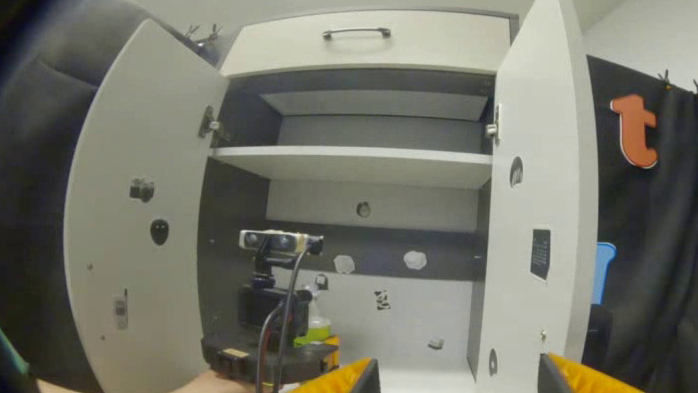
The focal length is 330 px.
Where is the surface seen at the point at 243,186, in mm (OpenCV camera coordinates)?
(-228, -29, 666)

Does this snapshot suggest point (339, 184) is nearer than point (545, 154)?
No

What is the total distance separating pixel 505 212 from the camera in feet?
1.101

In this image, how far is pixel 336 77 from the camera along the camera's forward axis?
53.9 cm

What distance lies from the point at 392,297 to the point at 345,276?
0.415ft

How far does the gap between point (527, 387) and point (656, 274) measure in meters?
0.857

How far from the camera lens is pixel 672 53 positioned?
797mm

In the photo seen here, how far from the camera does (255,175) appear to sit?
71.6cm

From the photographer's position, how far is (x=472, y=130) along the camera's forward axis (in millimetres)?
703

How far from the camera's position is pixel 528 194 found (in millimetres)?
253

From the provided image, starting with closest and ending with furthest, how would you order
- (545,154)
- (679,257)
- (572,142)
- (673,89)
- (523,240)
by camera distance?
(572,142) → (545,154) → (523,240) → (679,257) → (673,89)

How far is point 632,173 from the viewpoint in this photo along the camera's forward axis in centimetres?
66.2

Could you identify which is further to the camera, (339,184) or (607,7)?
(607,7)

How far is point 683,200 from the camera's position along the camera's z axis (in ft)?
1.932

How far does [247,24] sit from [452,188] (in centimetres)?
64.0

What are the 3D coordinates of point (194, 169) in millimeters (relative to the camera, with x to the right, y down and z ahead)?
(-257, -55, 485)

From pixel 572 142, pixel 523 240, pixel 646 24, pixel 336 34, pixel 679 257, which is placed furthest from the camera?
pixel 646 24

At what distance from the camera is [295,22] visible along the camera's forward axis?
1.772ft

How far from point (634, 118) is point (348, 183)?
0.908 meters

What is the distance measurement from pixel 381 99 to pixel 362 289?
0.490 meters

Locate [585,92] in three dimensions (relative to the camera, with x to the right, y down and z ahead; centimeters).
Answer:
(15.1, -8.8, 16.4)

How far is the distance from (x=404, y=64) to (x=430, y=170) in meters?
0.209
